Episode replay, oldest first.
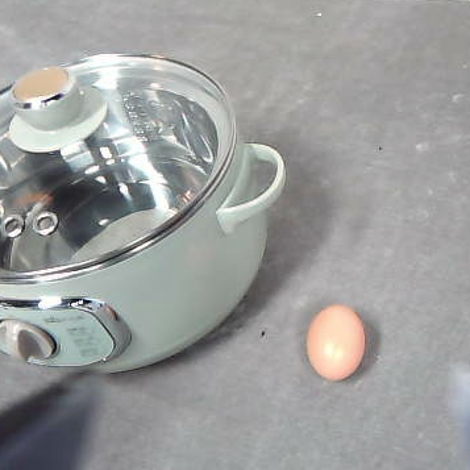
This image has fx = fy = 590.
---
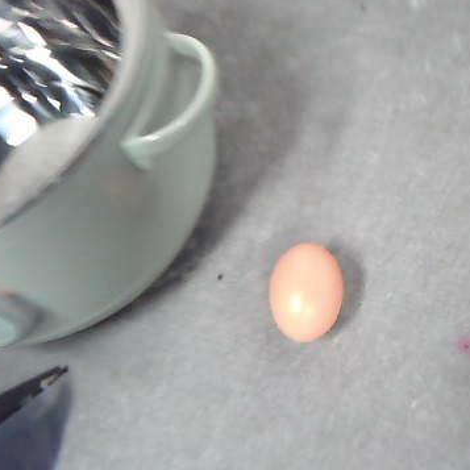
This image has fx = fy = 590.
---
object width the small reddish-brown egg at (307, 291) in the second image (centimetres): 4.3
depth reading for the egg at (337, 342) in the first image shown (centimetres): 42.0
